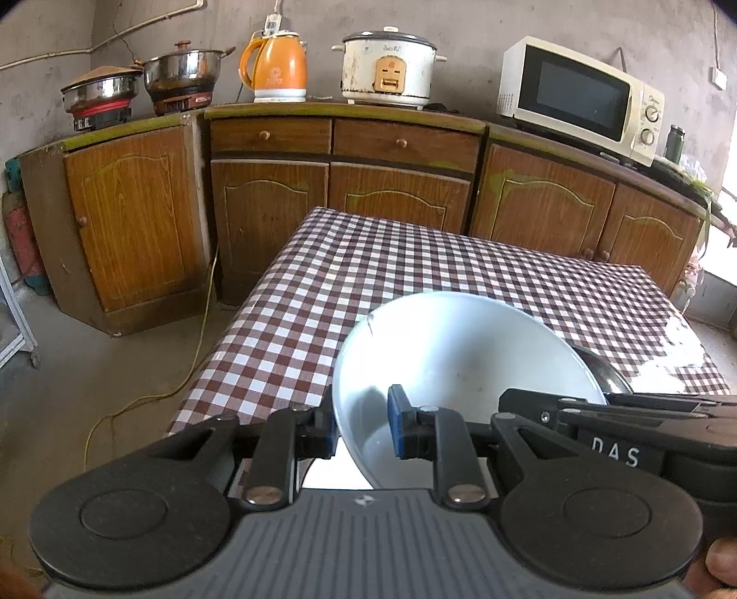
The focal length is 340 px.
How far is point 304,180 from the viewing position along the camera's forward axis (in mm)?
860

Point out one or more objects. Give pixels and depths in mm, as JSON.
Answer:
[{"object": "checked table", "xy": [415, 263], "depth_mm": 593}, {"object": "kettle", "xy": [277, 65], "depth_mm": 775}, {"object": "large white bowl", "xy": [461, 360], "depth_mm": 179}]

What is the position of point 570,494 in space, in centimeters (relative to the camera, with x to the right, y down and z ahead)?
(4.1, 3.7, 5.2)

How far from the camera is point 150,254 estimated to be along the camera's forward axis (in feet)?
2.935

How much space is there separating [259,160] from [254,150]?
3.0 cm

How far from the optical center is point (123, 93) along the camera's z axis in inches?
30.23

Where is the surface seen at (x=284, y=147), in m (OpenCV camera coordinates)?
(-0.218, -0.438, 0.819)

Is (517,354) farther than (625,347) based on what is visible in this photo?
No

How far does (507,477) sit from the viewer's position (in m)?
0.072

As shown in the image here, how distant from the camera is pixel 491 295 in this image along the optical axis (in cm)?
53.8

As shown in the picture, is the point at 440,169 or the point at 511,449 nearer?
the point at 511,449

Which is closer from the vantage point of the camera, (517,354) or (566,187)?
(517,354)

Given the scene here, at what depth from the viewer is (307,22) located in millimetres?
945

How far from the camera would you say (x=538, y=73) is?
63.5 cm

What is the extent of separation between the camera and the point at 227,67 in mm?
956

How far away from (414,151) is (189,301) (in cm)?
86.0

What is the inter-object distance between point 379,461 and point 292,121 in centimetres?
86.8

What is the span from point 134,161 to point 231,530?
1.018 m
